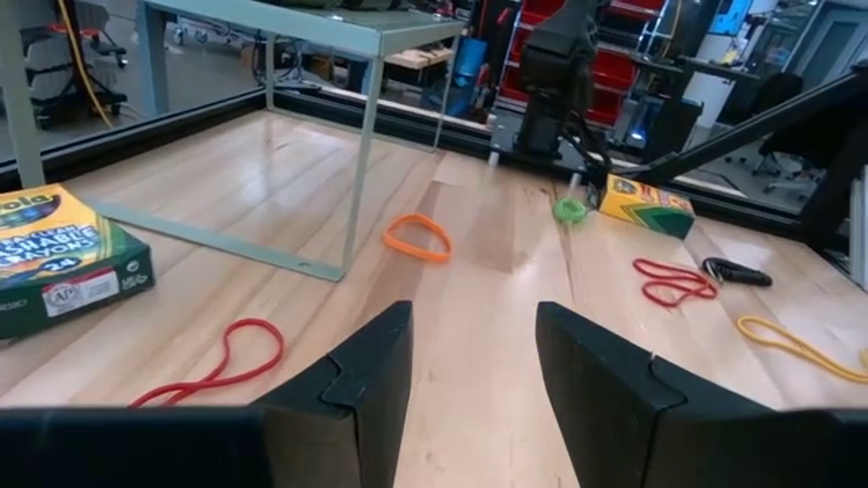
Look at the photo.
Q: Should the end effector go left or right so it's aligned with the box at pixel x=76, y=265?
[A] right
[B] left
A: B
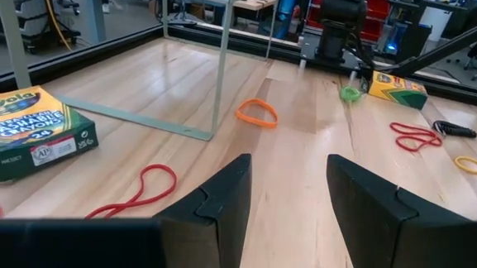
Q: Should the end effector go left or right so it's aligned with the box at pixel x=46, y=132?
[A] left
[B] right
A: A
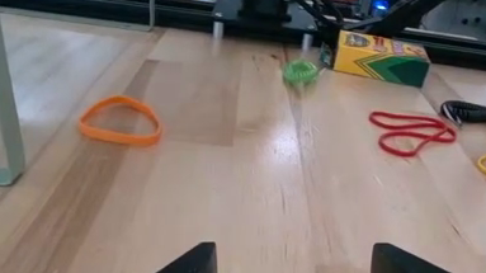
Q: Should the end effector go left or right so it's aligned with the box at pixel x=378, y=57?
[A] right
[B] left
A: A
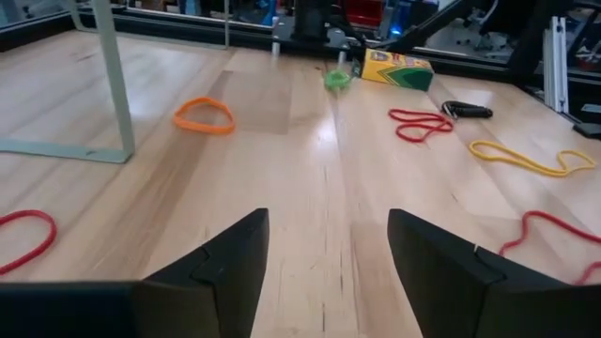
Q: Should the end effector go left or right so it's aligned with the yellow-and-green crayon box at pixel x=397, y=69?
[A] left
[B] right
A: B
